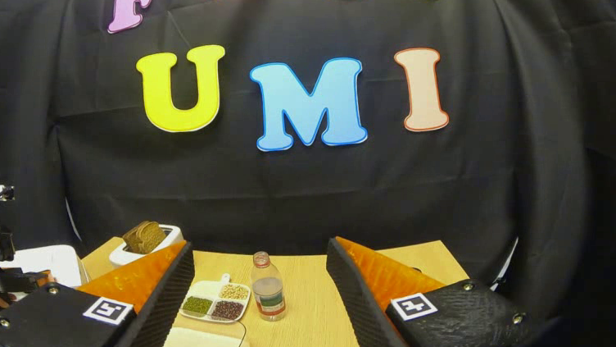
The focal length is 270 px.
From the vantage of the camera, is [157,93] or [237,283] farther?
[157,93]

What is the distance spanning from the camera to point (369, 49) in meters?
0.76

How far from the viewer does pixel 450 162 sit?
0.81 m

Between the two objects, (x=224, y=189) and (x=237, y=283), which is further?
(x=224, y=189)

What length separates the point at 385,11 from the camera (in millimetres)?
736

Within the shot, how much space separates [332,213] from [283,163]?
0.805 feet

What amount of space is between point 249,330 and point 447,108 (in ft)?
2.98

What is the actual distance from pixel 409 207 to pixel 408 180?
0.334 ft

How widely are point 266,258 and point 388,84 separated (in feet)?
2.21

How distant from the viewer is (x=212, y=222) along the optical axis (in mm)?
870

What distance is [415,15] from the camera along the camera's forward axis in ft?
2.41

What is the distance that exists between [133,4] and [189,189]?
838mm

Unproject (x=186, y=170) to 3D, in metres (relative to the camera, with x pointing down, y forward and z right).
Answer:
(-0.003, 0.826, -0.406)

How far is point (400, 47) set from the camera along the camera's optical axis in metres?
0.76

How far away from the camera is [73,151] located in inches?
28.22

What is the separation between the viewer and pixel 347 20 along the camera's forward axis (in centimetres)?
74.4

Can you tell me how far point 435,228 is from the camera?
2.807 feet

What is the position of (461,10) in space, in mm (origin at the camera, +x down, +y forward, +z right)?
(-656, 710, 651)

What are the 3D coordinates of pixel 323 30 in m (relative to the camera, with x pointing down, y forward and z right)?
(-0.520, 0.751, 0.072)

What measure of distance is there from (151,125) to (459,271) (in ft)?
3.52

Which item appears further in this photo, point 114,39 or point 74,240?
point 74,240
